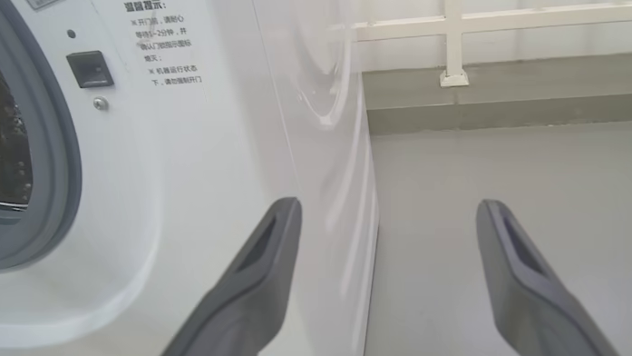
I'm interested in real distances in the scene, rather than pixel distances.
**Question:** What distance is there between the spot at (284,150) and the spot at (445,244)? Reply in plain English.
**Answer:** About 48.5 centimeters, straight-line.

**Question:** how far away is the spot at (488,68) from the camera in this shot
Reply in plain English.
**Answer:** The camera is 109.2 centimeters from the spot at (488,68).

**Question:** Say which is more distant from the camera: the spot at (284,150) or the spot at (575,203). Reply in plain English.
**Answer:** That's the spot at (575,203).

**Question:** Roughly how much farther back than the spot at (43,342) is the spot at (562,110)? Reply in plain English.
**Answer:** That's about 49.0 centimeters.

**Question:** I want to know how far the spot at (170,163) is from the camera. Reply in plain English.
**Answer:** Approximately 28.1 centimeters.

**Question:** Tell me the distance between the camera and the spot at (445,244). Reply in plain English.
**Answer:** Depth: 71.9 centimeters.

